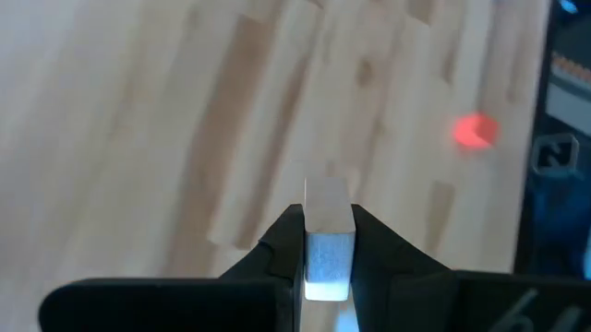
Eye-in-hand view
Measured from the camera, the spot at (564, 207) is 39.7 centimetres away.
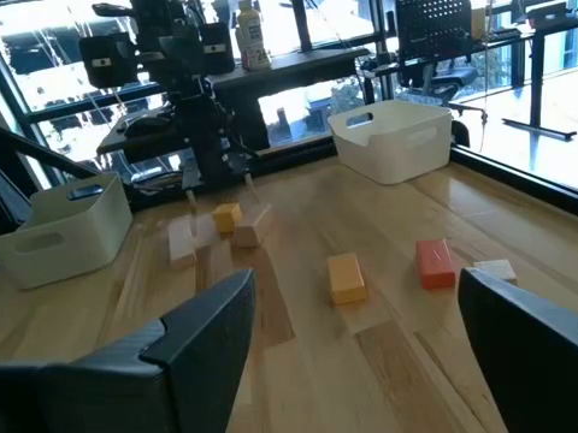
Measured from the camera, the spot at (417, 270) is 37.2 centimetres away.
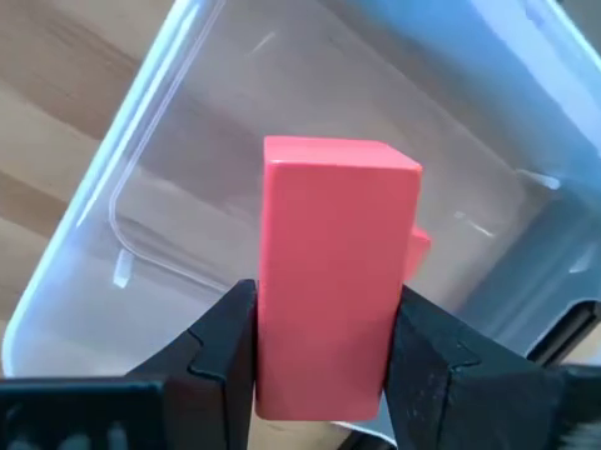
Measured from the camera, the spot at (75, 121) is 14.1 centimetres away.
